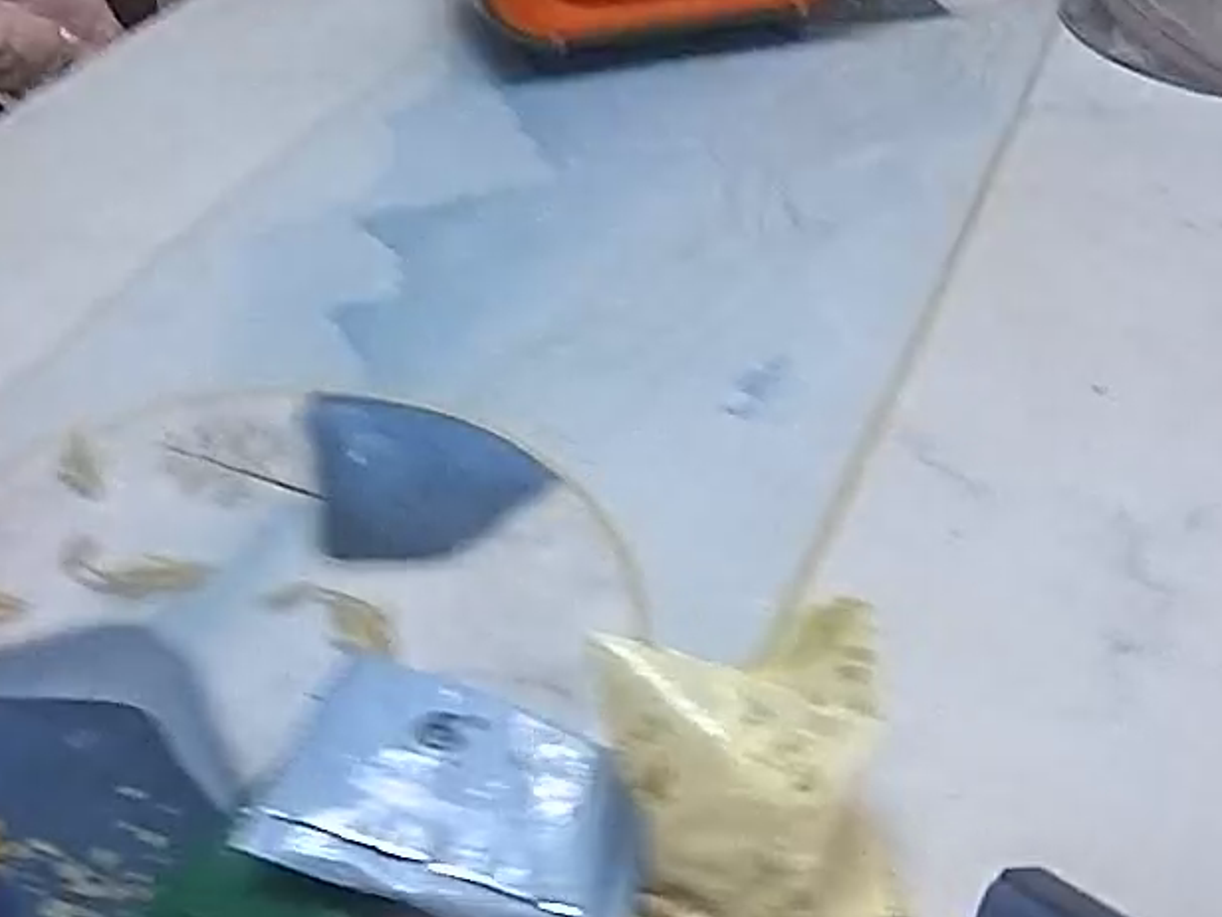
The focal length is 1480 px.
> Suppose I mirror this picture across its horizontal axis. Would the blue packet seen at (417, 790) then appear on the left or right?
left
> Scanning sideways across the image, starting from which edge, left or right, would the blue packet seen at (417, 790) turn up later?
right
